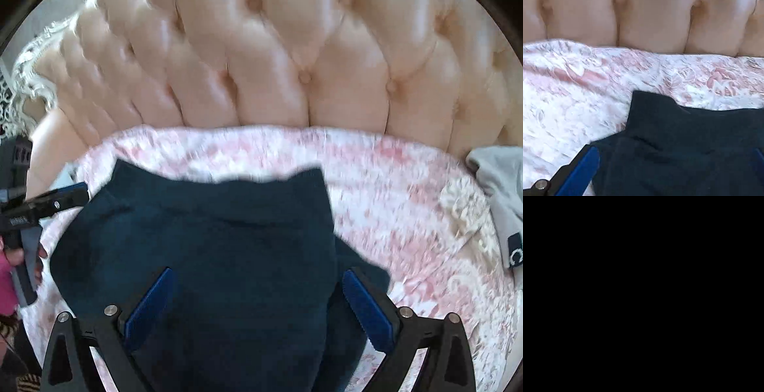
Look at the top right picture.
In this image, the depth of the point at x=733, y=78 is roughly 30.7 cm.
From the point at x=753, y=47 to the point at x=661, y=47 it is 23.0 cm.
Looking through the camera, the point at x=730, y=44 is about 34.6 cm away.
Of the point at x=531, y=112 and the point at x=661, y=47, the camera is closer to the point at x=531, y=112.
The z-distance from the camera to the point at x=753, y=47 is 36.1 cm.
